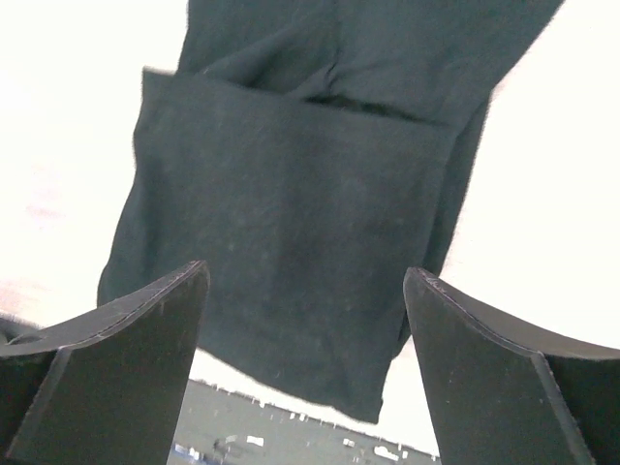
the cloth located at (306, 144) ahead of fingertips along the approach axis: 11.5 cm
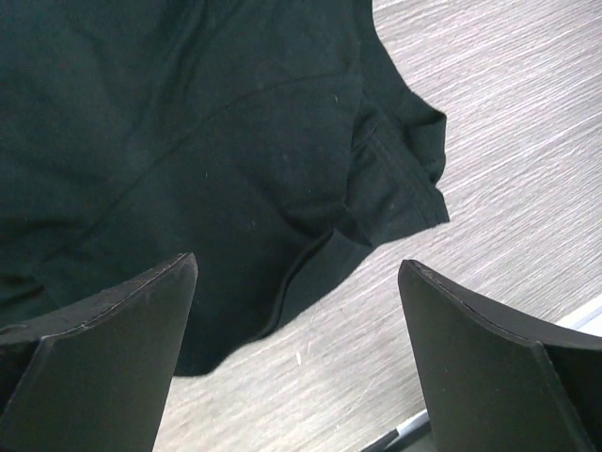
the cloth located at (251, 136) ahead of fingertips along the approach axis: 9.3 cm
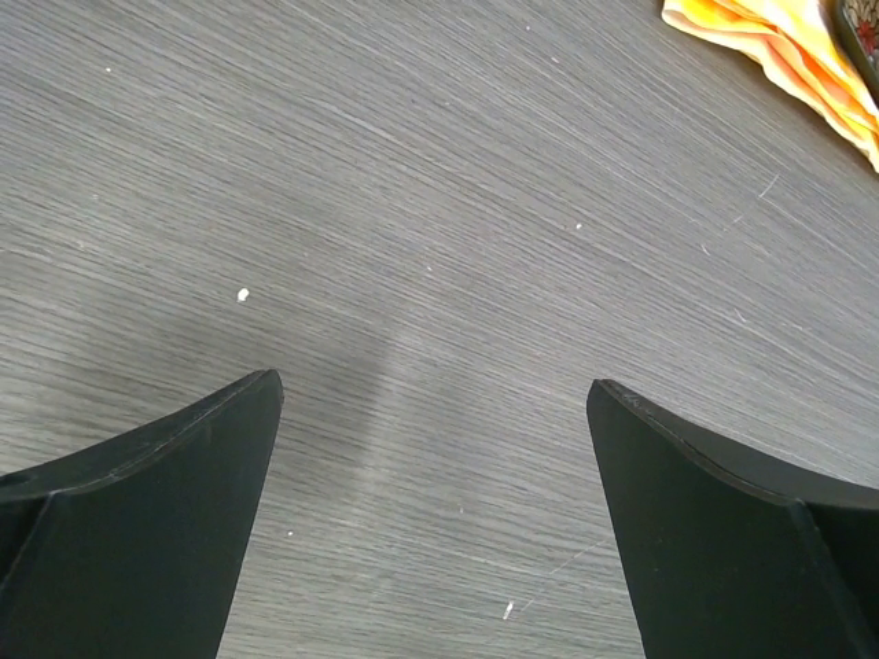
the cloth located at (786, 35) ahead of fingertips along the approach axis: 27.8 cm
